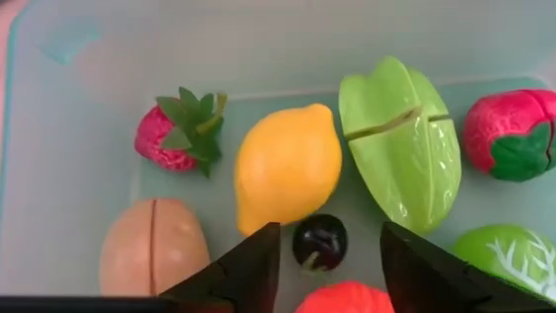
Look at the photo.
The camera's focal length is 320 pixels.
**Question:** How much distance separates the camera from the small dark fruit?
**Answer:** About 13.7cm.

**Question:** Gripper pointing at the lemon with under 1.3cm of offset from its axis? (yes/no)
**Answer:** No.

**Question:** How far is the strawberry from the end of the gripper fingers?
**Answer:** About 7.7cm.

**Question:** To get the tool pointing straight at the cabbage, which way do I go and by how much?
**Answer:** Right by 6.6cm, down by 1.1cm.

**Question:** how far till the fingertips are even with the green starfruit
**Answer:** About 3.1cm.

**Question:** Does the TCP fall short of the lemon after 4cm along its heading? (yes/no)
**Answer:** No.

**Question:** Looking at this wrist-camera photo, should the end effector go up or down to be pointed right at the green starfruit?
**Answer:** Up.

